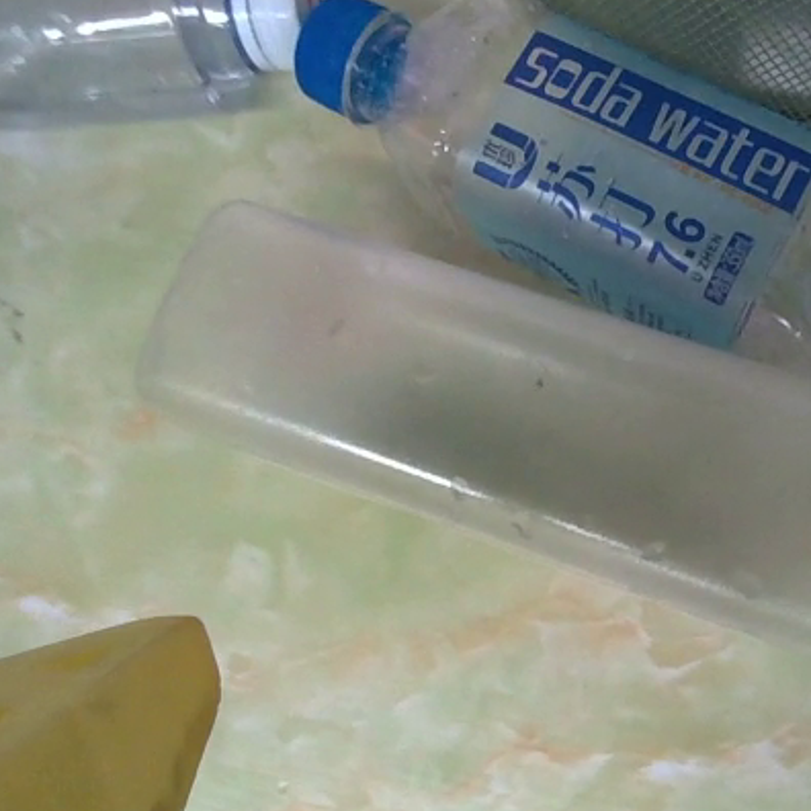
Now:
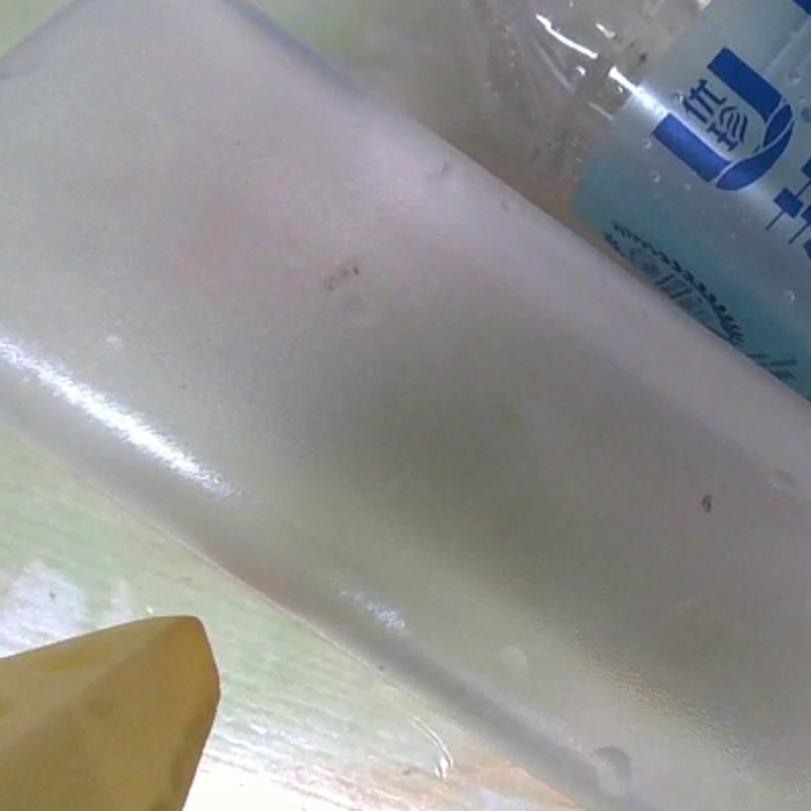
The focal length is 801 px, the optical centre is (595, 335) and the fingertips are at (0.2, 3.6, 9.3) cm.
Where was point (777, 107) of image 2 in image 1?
[527, 142]
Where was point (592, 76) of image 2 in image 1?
[440, 154]
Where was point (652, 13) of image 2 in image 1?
[459, 116]
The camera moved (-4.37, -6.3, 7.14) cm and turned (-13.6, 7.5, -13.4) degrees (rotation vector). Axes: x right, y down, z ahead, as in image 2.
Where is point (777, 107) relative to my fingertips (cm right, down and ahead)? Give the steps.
In image 1: (527, 142)
Lens distortion: small
With the camera's turn undone = (527, 142) rotated by (13.6, -7.5, 13.4) degrees = (485, -105)
Parallax in x = 485 - 777 = -292 px
Pixels from centre = 485 - 595 = -110 px
Depth = (focal length · move right - pixels from centre · move ahead) / parallax = (801 · (-4.37) - (-110) · 7.14) / (-292) = (-3500.37 - (-785.4)) / (-292) = -2714.97 / (-292) = 9.3 cm
Right of the camera = (x - centre x) · depth / focal length = (777 - 595) · 9.3 / 801 = 2.1 cm
Down from the camera = (y - centre y) · depth / focal length = (107 - 335) · 9.3 / 801 = -2.6 cm
From the fingertips = (right, down, depth) - fingertips = (2.1, -2.6, 9.3) - (0.2, 3.6, 9.3) = (1.9, -6.2, 0.0) cm
Between the fingers? no
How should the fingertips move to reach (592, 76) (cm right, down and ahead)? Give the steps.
In image 1: (440, 154)
Lens distortion: small
With the camera's turn undone = (440, 154) rotated by (13.6, -7.5, 13.4) degrees = (385, -120)
Parallax in x = 385 - 592 = -207 px
Pixels from centre = 385 - 595 = -210 px
Depth = (focal length · move right - pixels from centre · move ahead) / parallax = (801 · (-4.37) - (-210) · 7.14) / (-207) = (-3500.37 - (-1499.4)) / (-207) = -2000.97 / (-207) = 9.7 cm
Right of the camera = (x - centre x) · depth / focal length = (592 - 595) · 9.7 / 801 = 0.0 cm
Down from the camera = (y - centre y) · depth / focal length = (76 - 335) · 9.7 / 801 = -3.1 cm
From the fingertips = (right, down, depth) - fingertips = (0.0, -3.1, 9.7) - (0.2, 3.6, 9.3) = (-0.2, -6.7, 0.4) cm
Between the fingers? no
